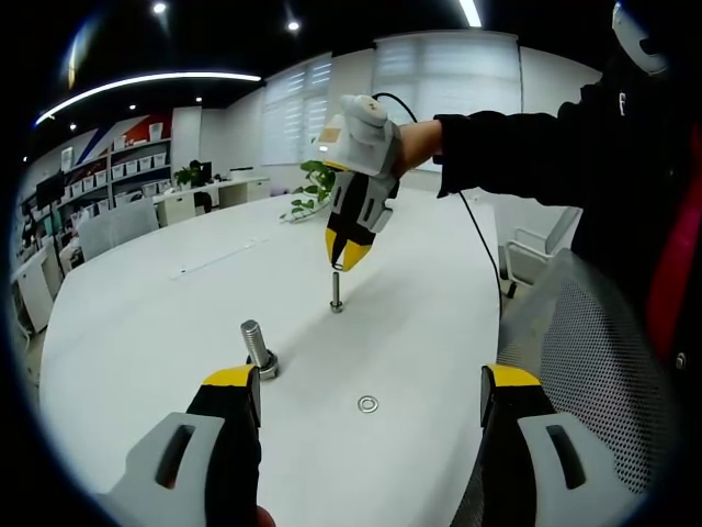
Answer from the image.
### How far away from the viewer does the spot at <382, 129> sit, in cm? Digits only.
17.7

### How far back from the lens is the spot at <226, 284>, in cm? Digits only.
36.8

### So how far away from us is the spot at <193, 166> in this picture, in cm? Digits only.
243.8

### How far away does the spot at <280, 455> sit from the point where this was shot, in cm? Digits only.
13.7

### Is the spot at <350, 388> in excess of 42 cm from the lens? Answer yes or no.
no

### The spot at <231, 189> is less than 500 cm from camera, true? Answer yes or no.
yes

